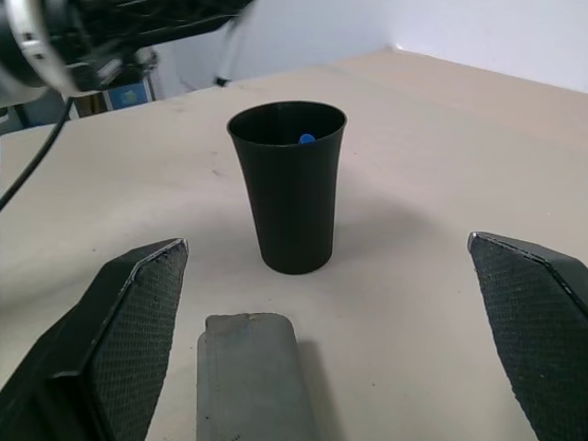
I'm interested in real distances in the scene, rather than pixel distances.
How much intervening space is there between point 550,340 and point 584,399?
0.011m

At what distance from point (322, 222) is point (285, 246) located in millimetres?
32

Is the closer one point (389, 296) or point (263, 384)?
point (263, 384)

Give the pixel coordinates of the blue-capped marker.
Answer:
[305,139]

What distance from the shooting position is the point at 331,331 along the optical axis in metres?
0.267

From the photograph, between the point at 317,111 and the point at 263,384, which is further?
the point at 317,111

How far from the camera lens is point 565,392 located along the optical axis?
0.222 ft

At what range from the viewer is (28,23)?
0.635ft

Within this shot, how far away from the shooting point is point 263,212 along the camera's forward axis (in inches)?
11.36

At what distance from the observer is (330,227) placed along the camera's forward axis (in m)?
0.312

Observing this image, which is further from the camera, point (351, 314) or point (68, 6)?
point (351, 314)

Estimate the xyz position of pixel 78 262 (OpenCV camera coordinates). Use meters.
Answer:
(-0.185, 0.036, 0.352)

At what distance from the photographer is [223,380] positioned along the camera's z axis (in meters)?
0.207

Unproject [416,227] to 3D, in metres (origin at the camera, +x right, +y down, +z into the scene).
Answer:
(0.104, 0.006, 0.357)

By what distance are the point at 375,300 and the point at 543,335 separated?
0.219m

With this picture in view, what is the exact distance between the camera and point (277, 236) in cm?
29.6

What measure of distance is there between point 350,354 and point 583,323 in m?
0.196

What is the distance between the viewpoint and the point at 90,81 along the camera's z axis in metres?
0.210
